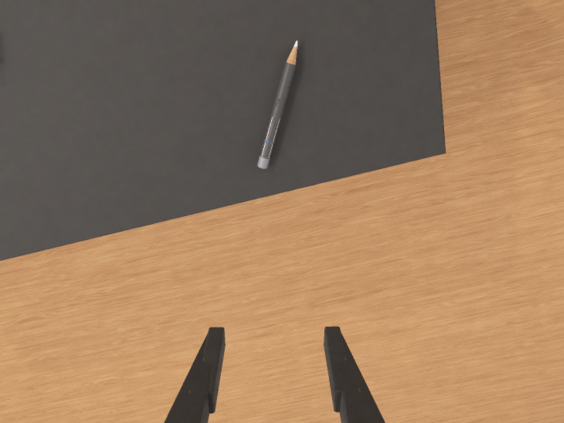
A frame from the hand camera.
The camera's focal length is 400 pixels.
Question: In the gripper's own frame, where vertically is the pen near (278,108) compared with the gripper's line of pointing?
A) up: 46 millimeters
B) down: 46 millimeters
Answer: A

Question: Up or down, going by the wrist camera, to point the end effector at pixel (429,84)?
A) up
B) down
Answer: A

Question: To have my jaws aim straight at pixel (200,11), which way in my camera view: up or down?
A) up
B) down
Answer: A

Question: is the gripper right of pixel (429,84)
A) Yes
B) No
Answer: B

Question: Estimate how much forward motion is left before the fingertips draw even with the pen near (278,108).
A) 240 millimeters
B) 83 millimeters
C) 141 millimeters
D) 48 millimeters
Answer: A

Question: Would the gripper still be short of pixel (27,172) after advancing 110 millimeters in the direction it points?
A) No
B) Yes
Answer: B

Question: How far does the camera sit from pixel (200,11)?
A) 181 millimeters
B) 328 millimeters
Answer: B

